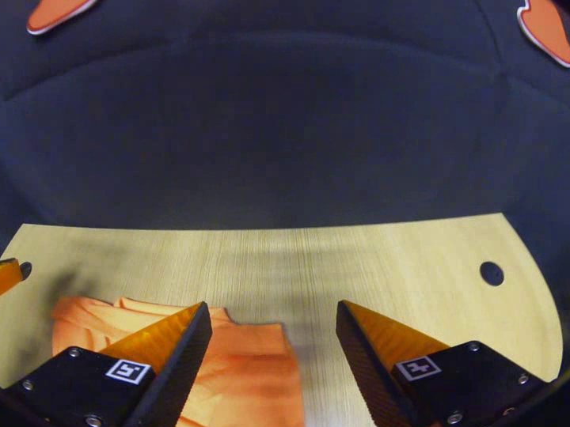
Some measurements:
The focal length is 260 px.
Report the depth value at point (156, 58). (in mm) The depth is 180 millimeters.
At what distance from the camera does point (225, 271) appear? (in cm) Its depth is about 37.4 centimeters.
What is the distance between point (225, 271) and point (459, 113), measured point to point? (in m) It's about 0.406 meters.
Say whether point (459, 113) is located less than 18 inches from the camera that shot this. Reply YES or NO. YES
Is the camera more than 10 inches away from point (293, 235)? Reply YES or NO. YES
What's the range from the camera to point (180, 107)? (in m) The depth is 0.232 meters.
